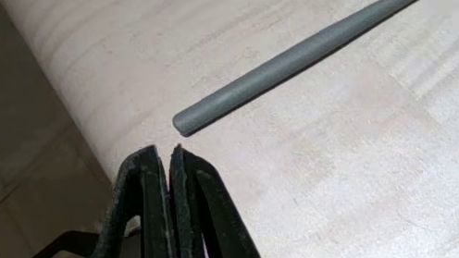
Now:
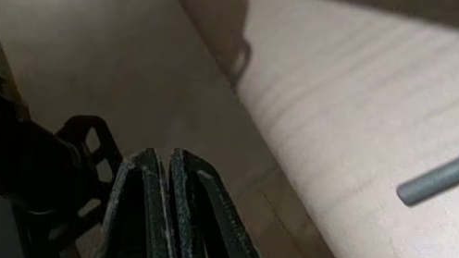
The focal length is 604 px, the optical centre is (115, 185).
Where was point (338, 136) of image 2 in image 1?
[116, 67]
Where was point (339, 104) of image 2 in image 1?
[116, 33]
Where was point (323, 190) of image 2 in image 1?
[103, 125]
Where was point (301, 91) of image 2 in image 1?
[79, 19]
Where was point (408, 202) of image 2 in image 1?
[184, 131]
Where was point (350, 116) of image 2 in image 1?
[127, 45]
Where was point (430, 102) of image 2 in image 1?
[204, 27]
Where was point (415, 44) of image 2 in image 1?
out of view
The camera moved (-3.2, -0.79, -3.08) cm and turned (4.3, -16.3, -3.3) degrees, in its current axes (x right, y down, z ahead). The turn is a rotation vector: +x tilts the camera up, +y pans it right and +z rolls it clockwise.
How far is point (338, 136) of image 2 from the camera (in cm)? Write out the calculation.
Match in image 1: (116, 67)
Lens distortion: small
Corrected for the turn = (116, 67) rotated by (-4.3, 16.3, 3.3) degrees = (297, 115)
Shift in x = 297 - 338 = -41 px
Pixels from centre = 297 - 115 = 182 px
Depth = (focal length * move right - pixels from centre * move ahead) / shift = (604 * (-3.2) - 182 * (-3.08)) / (-41) = (-1932.8 - (-560.56)) / (-41) = -1372.24 / (-41) = 33.5 cm
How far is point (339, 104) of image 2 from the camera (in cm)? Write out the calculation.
Match in image 1: (116, 33)
Lens distortion: small
Corrected for the turn = (116, 33) rotated by (-4.3, 16.3, 3.3) degrees = (299, 80)
Shift in x = 299 - 339 = -40 px
Pixels from centre = 299 - 115 = 184 px
Depth = (focal length * move right - pixels from centre * move ahead) / shift = (604 * (-3.2) - 184 * (-3.08)) / (-40) = (-1932.8 - (-566.72)) / (-40) = -1366.08 / (-40) = 34.2 cm
